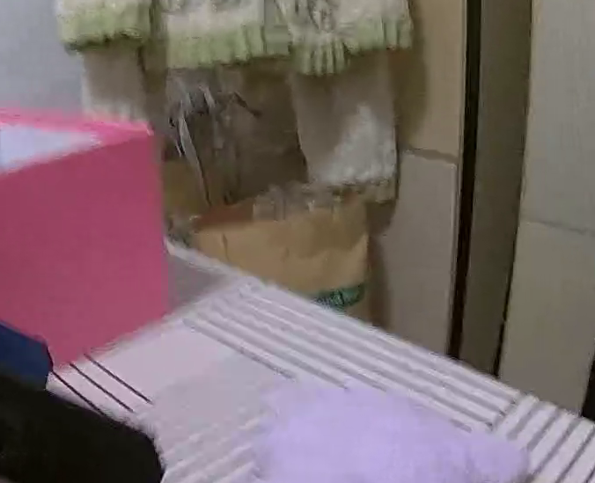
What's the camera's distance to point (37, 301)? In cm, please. 30.3 cm.
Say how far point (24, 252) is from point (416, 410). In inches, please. 7.5 in.
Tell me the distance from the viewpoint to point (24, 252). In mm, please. 291 mm.
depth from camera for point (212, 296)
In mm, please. 401 mm.
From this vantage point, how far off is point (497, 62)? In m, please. 1.164 m.
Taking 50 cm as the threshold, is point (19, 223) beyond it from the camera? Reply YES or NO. NO.
